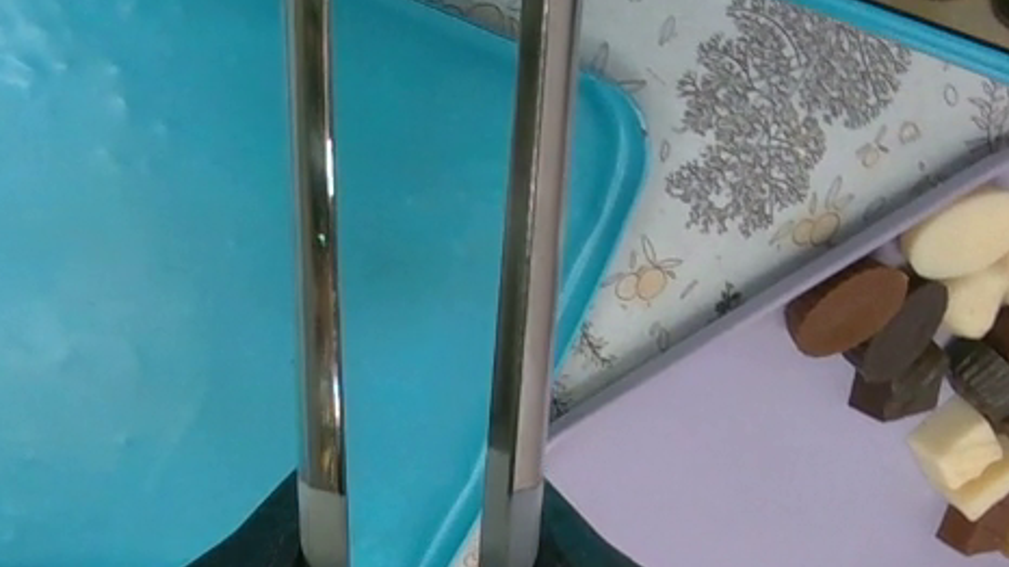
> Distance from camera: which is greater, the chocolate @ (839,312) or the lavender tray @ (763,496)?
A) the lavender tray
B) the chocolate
A
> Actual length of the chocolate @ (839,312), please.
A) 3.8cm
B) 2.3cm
A
